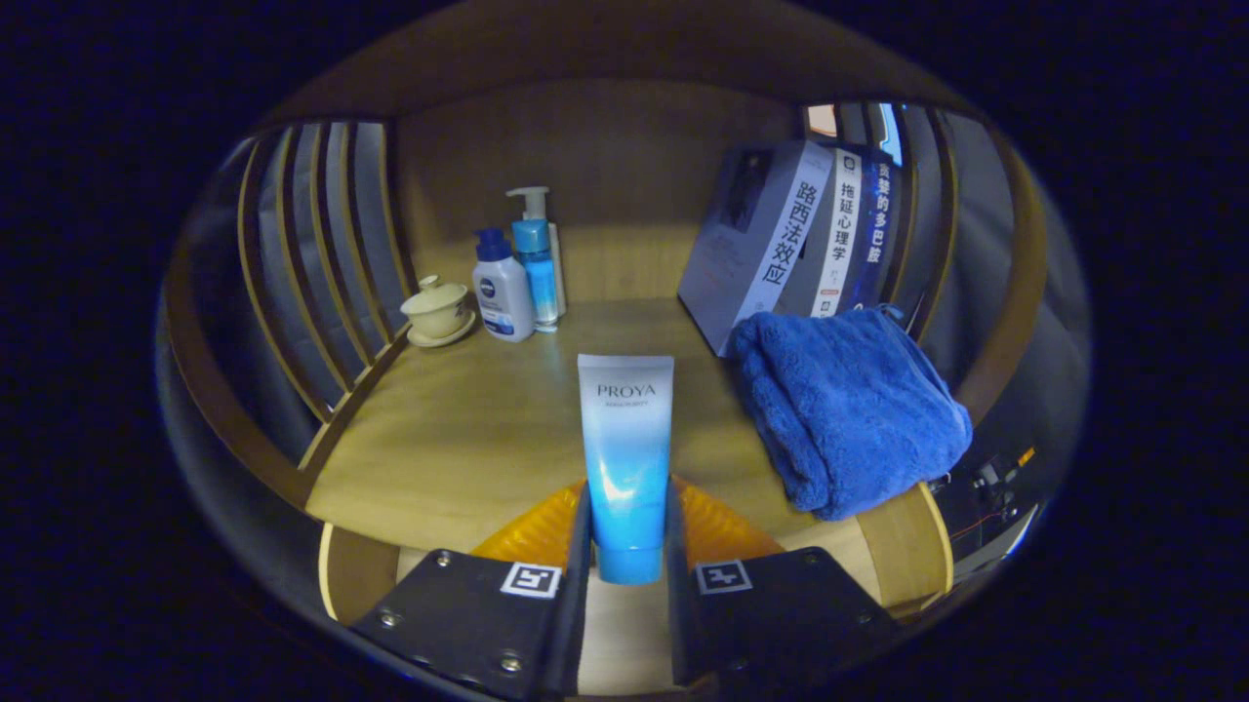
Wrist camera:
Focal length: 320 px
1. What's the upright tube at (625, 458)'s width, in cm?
~3.4 cm
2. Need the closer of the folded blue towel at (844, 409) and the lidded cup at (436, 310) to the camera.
the folded blue towel
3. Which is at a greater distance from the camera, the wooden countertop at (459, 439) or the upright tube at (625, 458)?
the wooden countertop
